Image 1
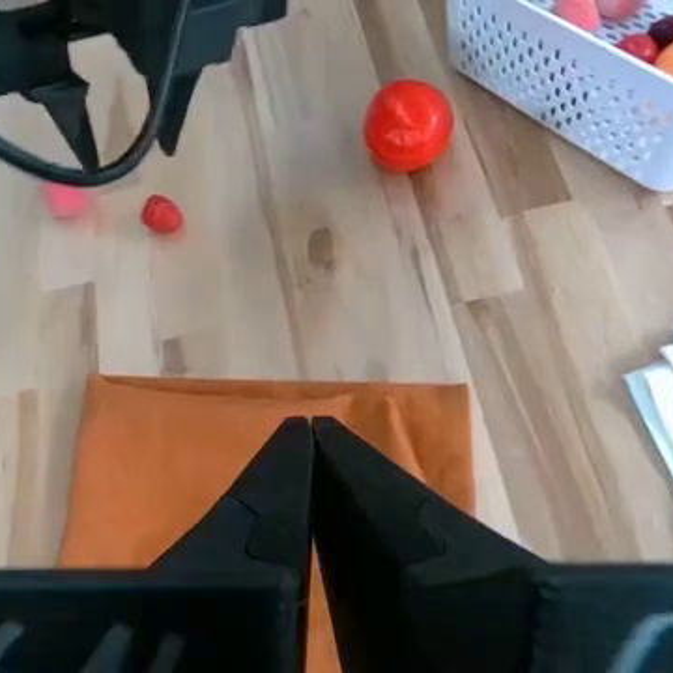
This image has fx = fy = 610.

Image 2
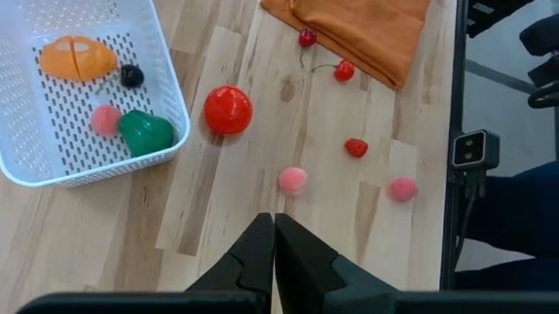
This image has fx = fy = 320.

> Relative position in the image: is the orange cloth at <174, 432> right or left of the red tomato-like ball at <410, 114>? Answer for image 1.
left
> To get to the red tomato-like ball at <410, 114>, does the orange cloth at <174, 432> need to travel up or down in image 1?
up
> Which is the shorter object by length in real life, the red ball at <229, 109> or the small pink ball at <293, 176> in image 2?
small pink ball
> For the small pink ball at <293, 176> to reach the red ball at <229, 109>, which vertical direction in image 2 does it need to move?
up
